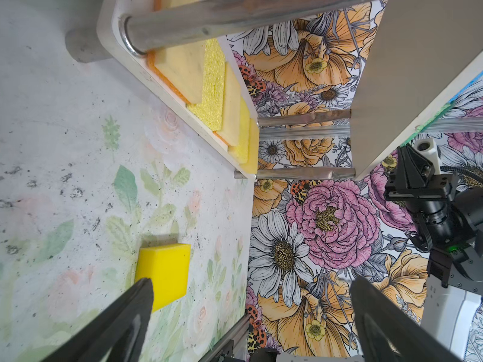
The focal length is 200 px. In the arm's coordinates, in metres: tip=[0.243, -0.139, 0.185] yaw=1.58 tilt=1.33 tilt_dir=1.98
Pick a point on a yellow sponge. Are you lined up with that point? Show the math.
Yellow sponge: at (162, 261)
Going straight down, the gripper lands at: (0, 246)
Error right in the picture: about 0.130 m
Error up in the picture: about -0.069 m
Picture right, in the arm's axes = (cos(yaw), sin(yaw)) = (cos(1.58), sin(1.58)) = (-0.009, 1.000)
Picture up, in the arm's axes = (-sin(yaw), cos(yaw)) = (-1.000, -0.009)
Move = error right * picture right + error up * picture up = 0.130 * (-0.009, 1.000) + (-0.069) * (-1.000, -0.009) = (0.068, 0.131) m
New position = tip + move = (0.243, -0.139) + (0.068, 0.131) = (0.311, -0.008) m
Length of the move = sqrt(0.068^2 + 0.131^2) = 0.148 m
Lined up (within 0.02 m)? 0.148 >= 0.02, so no
